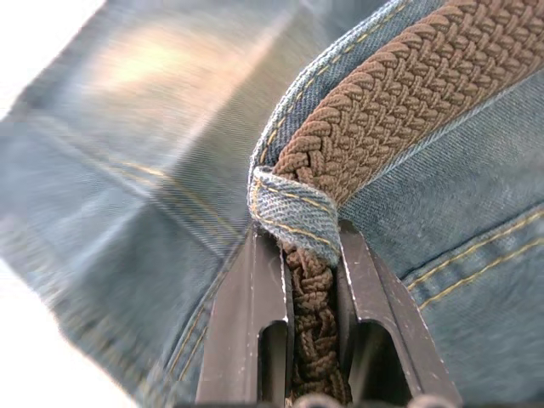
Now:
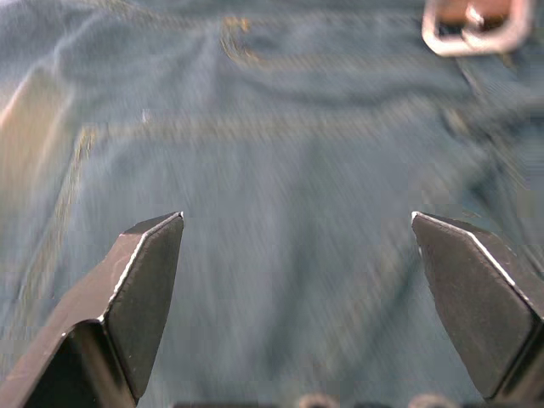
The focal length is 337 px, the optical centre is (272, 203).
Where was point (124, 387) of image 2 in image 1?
on the gripper
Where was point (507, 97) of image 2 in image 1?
out of view
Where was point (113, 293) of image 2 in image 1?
on the gripper
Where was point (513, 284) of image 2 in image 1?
on the gripper
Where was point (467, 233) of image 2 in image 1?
on the gripper
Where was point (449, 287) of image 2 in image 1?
on the gripper
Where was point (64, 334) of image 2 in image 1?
on the gripper
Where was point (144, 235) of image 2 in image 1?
on the gripper
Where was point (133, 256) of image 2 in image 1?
on the gripper
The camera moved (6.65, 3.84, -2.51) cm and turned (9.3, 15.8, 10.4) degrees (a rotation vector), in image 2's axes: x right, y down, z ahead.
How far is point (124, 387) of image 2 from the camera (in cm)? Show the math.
In image 1: it moves with the camera, so can't triangulate
Estimated depth ≈ 7.0 cm
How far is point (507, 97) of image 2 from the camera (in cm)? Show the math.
In image 1: out of view, so can't triangulate
Estimated depth ≈ 17.4 cm
